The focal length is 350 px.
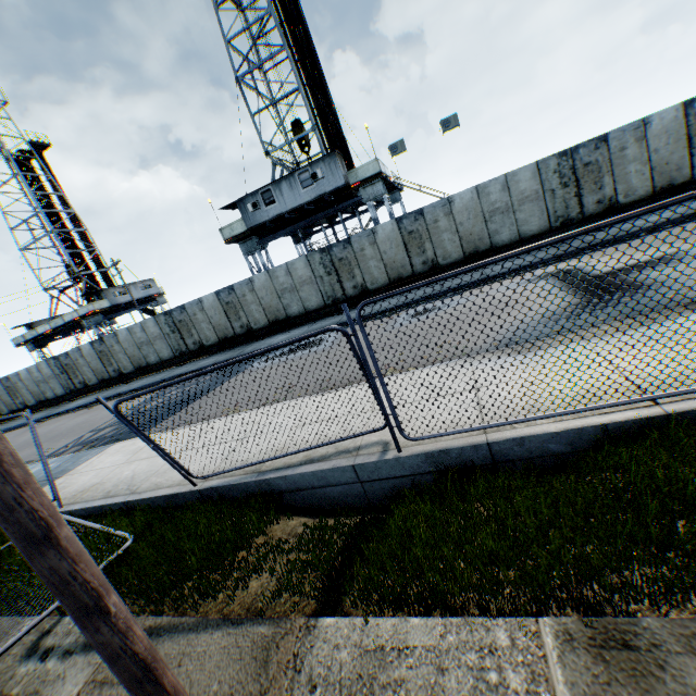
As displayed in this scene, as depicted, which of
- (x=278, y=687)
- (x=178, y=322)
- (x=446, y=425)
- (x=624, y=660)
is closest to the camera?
(x=624, y=660)

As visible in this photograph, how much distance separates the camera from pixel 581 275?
10.0 m

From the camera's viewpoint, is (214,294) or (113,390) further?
(113,390)

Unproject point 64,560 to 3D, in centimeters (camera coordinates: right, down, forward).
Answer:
(-153, 115, 188)

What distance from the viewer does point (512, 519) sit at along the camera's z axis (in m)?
3.38

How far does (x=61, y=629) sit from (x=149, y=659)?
3.18 m

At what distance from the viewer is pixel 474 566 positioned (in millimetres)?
3092

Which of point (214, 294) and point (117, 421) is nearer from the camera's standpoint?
point (117, 421)

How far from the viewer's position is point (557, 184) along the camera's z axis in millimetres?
14445

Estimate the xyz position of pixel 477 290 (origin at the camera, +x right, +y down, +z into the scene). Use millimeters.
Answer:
(4788, -2103, 12820)

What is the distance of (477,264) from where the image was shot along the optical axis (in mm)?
3779

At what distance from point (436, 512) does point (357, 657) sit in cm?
155

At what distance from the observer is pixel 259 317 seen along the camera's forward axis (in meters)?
20.0

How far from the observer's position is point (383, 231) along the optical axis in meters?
16.7

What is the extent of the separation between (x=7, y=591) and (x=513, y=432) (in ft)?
24.9

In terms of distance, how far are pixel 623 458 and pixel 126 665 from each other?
14.0 ft

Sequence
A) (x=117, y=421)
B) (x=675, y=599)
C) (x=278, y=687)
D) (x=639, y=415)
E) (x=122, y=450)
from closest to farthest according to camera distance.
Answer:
(x=675, y=599)
(x=278, y=687)
(x=639, y=415)
(x=122, y=450)
(x=117, y=421)

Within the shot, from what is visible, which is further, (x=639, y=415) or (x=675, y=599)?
(x=639, y=415)

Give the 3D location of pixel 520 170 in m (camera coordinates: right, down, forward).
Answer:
(7.22, -7.45, 14.59)

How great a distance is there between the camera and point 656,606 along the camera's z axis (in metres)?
2.37

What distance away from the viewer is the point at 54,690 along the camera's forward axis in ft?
10.9

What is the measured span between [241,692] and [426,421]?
3.70 meters

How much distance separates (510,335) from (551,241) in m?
4.65
